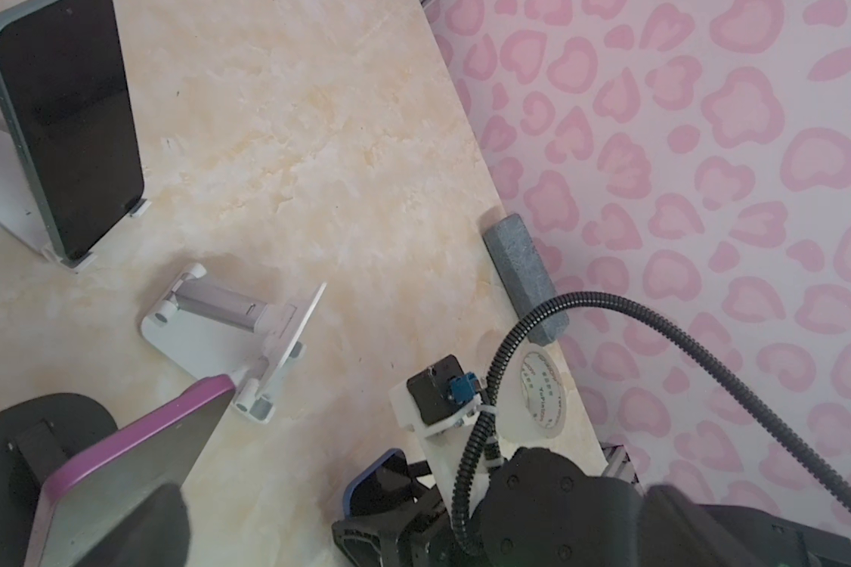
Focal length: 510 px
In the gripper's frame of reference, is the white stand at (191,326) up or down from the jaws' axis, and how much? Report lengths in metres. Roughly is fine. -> Move the gripper 0.14 m down.
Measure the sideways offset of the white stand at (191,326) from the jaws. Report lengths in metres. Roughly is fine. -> 0.16 m left, more or less.
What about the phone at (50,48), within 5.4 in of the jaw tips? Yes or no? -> No.
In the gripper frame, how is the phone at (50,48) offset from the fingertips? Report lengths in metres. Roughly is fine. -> Go 0.17 m left, 0.05 m up and 0.19 m forward.
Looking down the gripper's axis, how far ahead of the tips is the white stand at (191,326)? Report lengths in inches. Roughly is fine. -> Still 9 in.
